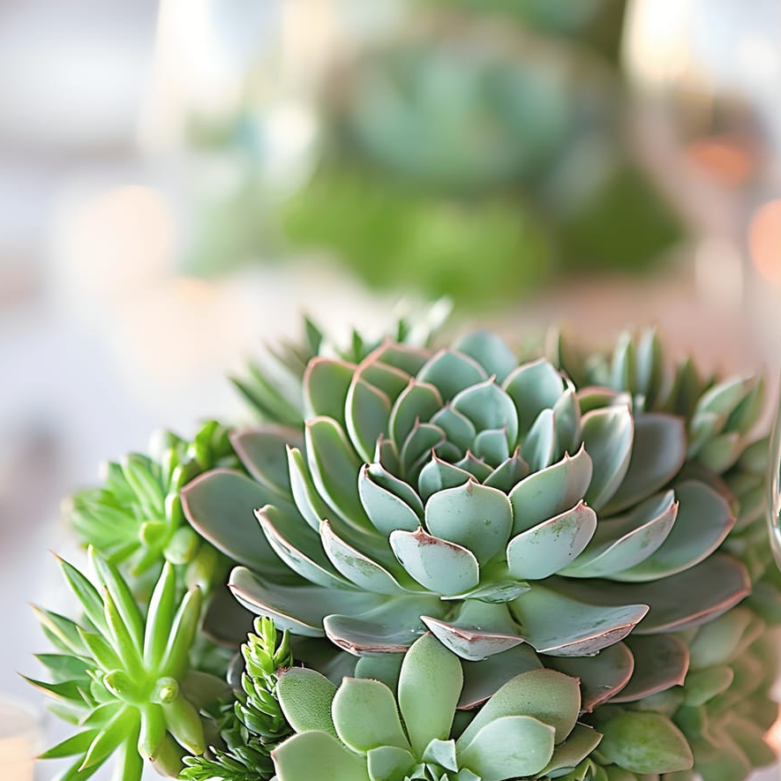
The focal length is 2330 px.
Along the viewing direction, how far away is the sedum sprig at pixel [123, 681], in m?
0.688 m
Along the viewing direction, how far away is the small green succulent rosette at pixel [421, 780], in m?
0.664 m
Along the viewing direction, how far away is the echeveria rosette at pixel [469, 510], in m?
0.668 m
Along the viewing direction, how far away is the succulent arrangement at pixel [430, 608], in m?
0.693 m
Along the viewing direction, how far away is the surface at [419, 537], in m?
0.655 m
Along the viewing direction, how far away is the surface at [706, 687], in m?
0.729 m
